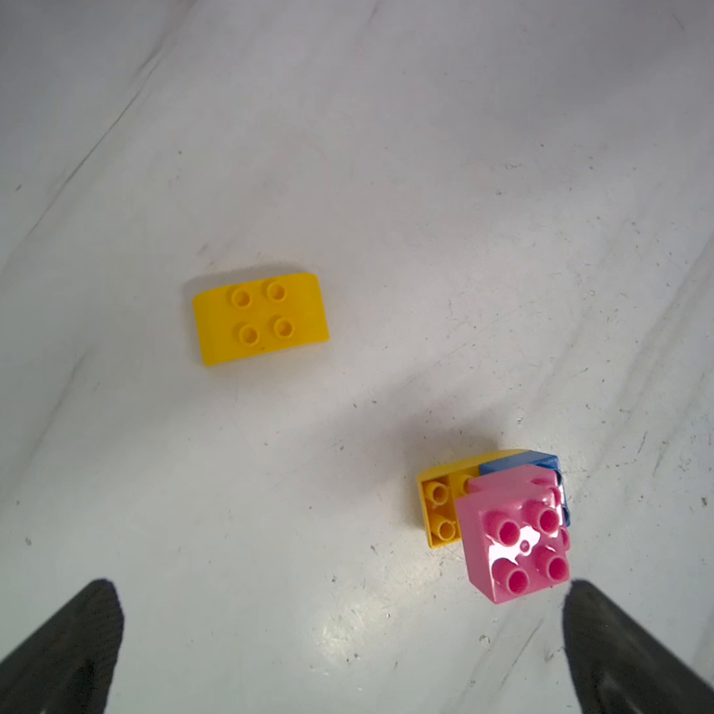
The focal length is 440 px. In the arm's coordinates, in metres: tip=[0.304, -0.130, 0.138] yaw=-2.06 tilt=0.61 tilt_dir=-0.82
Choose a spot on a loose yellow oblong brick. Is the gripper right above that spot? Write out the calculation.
Loose yellow oblong brick: at (260, 318)
Where the gripper would land: (279, 493)
Error right in the image: about -0.010 m
Error up in the image: about 0.077 m
Image right, in the arm's axes = (cos(yaw), sin(yaw)) = (cos(-2.06), sin(-2.06)) = (-0.470, -0.883)
Image up, in the arm's axes = (-sin(yaw), cos(yaw)) = (0.883, -0.470)
Move = error right * image right + error up * image up = -0.010 * (-0.470, -0.883) + 0.077 * (0.883, -0.470) = (0.073, -0.027) m
New position = tip + move = (0.304, -0.130) + (0.073, -0.027) = (0.377, -0.157) m
Distance to move = sqrt(0.073^2 + (-0.027)^2) = 0.078 m
Lined up (within 0.02 m)? 0.078 >= 0.02, so no
